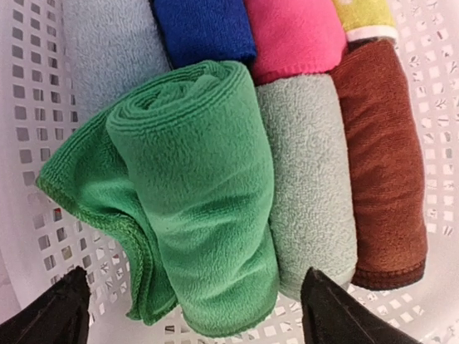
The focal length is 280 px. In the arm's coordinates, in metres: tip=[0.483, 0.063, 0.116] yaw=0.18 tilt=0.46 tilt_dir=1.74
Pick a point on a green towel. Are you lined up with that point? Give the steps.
Green towel: pixel (168, 170)
Spot straight below the gripper: (195, 259)
Offset right in the image ≈ -0.011 m
Offset up in the image ≈ 0.042 m
Image right, in the arm's axes = (cos(yaw), sin(yaw)) = (cos(0.18), sin(0.18)) = (0.984, 0.179)
Image up, in the arm's axes = (-sin(yaw), cos(yaw)) = (-0.179, 0.984)
Move = offset right · image right + offset up · image up = -0.011 · (0.984, 0.179) + 0.042 · (-0.179, 0.984) = (-0.018, 0.039) m
Target = tip + move = (0.483, 0.063) + (-0.018, 0.039) = (0.465, 0.102) m
Length of the move = √((-0.018)² + 0.039²) = 0.043 m
Lined up (within 0.02 m)? 0.043 ≥ 0.02, so no
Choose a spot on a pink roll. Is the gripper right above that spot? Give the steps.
Pink roll: pixel (297, 27)
Spot straight below the gripper: (195, 259)
Offset right in the image ≈ 0.055 m
Offset up in the image ≈ 0.114 m
Image right, in the arm's axes = (cos(yaw), sin(yaw)) = (cos(0.18), sin(0.18)) = (0.984, 0.179)
Image up, in the arm's axes = (-sin(yaw), cos(yaw)) = (-0.179, 0.984)
Move = offset right · image right + offset up · image up = 0.055 · (0.984, 0.179) + 0.114 · (-0.179, 0.984) = (0.034, 0.122) m
Target = tip + move = (0.483, 0.063) + (0.034, 0.122) = (0.517, 0.185) m
Length of the move = √(0.034² + 0.122²) = 0.127 m
Lined up (within 0.02 m)? 0.127 ≥ 0.02, so no
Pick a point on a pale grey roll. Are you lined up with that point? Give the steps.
Pale grey roll: pixel (116, 51)
Spot straight below the gripper: (195, 259)
Offset right in the image ≈ -0.042 m
Offset up in the image ≈ 0.101 m
Image right, in the arm's axes = (cos(yaw), sin(yaw)) = (cos(0.18), sin(0.18)) = (0.984, 0.179)
Image up, in the arm's axes = (-sin(yaw), cos(yaw)) = (-0.179, 0.984)
Move = offset right · image right + offset up · image up = -0.042 · (0.984, 0.179) + 0.101 · (-0.179, 0.984) = (-0.059, 0.092) m
Target = tip + move = (0.483, 0.063) + (-0.059, 0.092) = (0.424, 0.155) m
Length of the move = √((-0.059)² + 0.092²) = 0.109 m
Lined up (within 0.02 m)? 0.109 ≥ 0.02, so no
